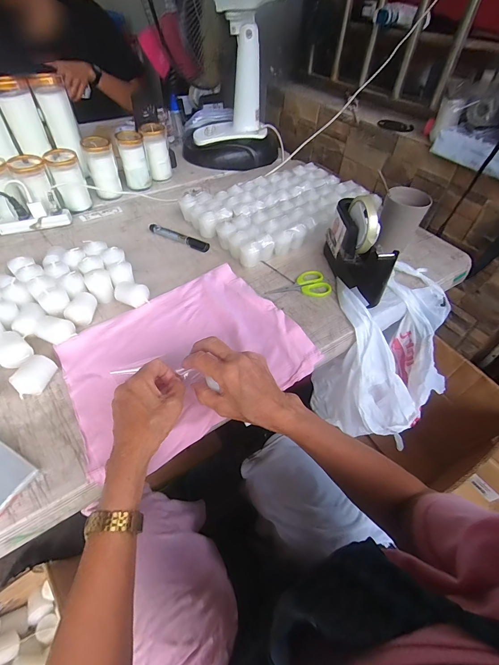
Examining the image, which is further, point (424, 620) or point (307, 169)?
point (307, 169)

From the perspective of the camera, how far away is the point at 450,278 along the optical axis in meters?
0.623

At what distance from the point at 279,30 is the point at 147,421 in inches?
51.18

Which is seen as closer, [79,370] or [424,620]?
[424,620]

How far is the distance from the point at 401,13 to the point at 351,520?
1186 mm

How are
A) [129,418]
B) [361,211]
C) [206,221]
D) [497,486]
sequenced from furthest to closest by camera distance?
[497,486] > [206,221] > [361,211] > [129,418]

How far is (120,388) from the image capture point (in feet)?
1.109

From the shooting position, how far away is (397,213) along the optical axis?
58.4cm

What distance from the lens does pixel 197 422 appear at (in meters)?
0.395

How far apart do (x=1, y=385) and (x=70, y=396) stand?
99 mm

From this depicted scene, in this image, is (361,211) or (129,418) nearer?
(129,418)

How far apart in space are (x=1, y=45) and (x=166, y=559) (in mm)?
1669

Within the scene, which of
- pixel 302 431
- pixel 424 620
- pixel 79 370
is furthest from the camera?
pixel 79 370

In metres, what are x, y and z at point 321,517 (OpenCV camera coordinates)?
(0.105, 0.268, 0.455)

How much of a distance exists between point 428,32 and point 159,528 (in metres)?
1.258

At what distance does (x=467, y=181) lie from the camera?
662 millimetres

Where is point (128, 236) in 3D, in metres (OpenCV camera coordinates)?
(-0.251, -0.200, 0.654)

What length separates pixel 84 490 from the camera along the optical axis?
348 mm

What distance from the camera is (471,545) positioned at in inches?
9.02

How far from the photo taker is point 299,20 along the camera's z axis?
958mm

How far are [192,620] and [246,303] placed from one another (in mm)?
419

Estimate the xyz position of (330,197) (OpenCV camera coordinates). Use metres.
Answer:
(0.185, -0.307, 0.715)

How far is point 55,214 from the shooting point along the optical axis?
2.171 feet
